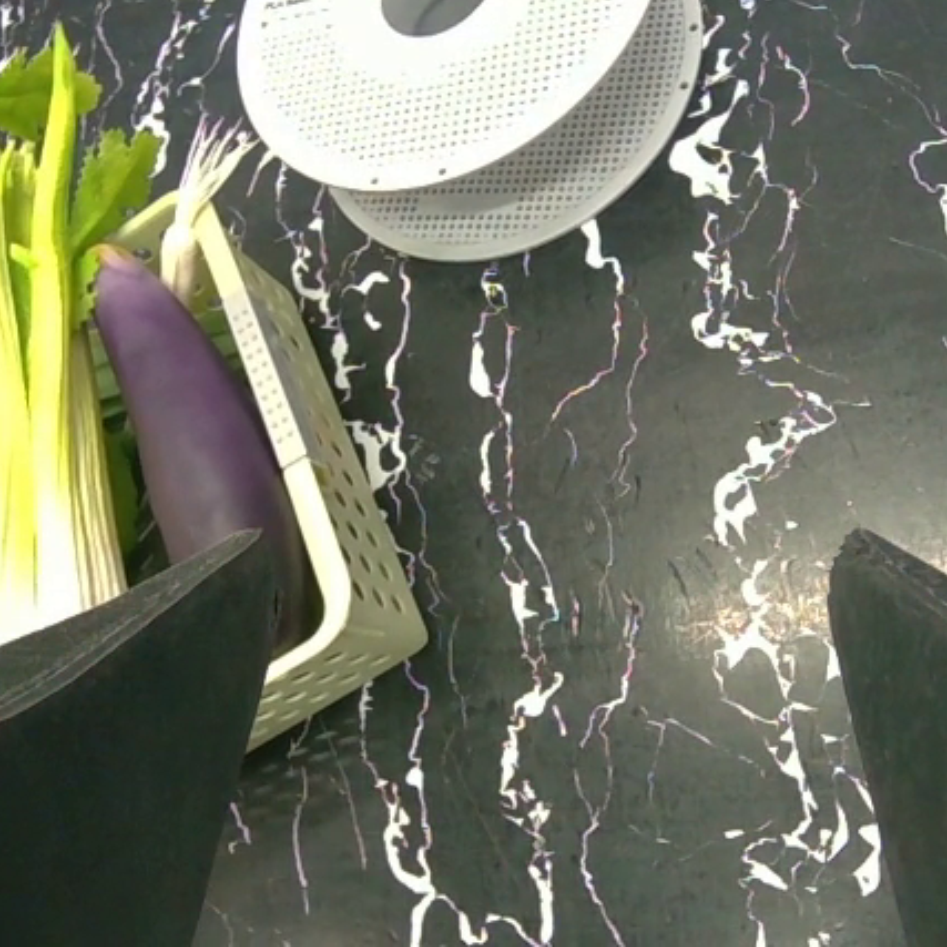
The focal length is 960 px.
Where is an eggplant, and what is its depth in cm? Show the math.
Pixel: (205, 449)
Opposite edges: (141, 465), (264, 427)
Apparent span = √((264 - 141)² + (465 - 427)²) = 129 px
Real span ≈ 4.5 cm
Depth = focal length · real span / apparent span = 960 · 4.5 / 129 = 33.5 cm
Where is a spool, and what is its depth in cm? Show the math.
Pixel: (473, 21)
Opposite edges: (238, 72), (695, 72)
Apparent span = 695 - 238 = 457 px
Real span ≈ 20.2 cm
Depth = focal length · real span / apparent span = 960 · 20.2 / 457 = 42.4 cm
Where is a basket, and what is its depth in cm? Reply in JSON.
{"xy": [369, 635], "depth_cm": 33.4}
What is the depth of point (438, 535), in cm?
40.2
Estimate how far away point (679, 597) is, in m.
0.359
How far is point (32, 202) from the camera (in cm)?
38.0
